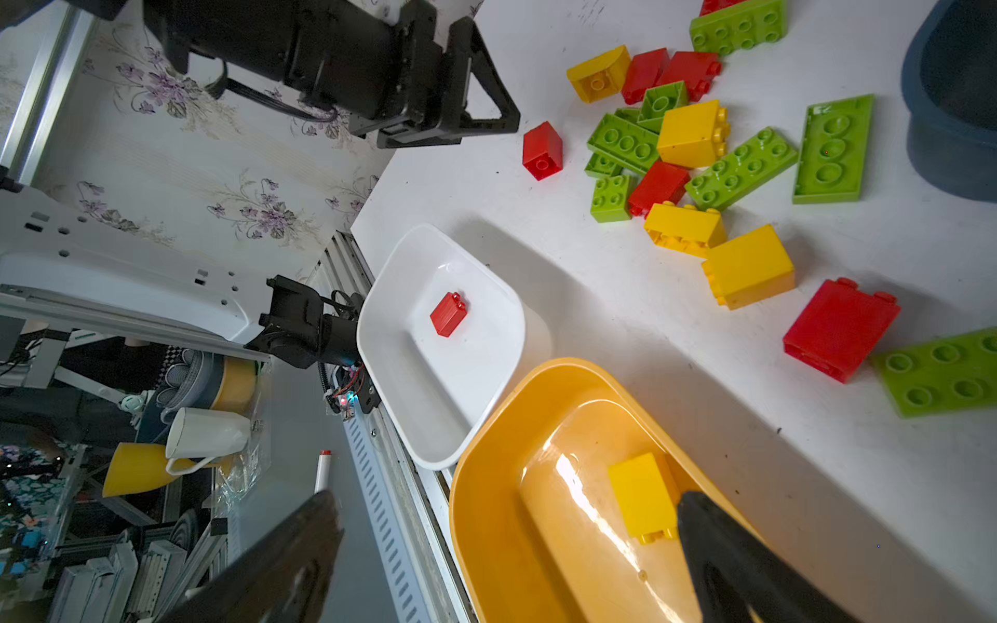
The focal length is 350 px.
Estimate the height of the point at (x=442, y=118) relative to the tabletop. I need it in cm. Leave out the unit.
17
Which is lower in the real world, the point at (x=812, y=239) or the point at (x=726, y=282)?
point at (x=812, y=239)
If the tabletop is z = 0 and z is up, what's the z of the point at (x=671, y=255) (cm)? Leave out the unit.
0
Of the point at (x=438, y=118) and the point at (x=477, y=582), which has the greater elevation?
point at (x=438, y=118)
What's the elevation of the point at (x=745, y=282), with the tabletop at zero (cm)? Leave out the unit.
3
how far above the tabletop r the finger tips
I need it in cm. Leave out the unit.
19
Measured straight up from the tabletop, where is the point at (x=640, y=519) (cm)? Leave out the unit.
3
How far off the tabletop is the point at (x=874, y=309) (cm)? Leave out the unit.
3
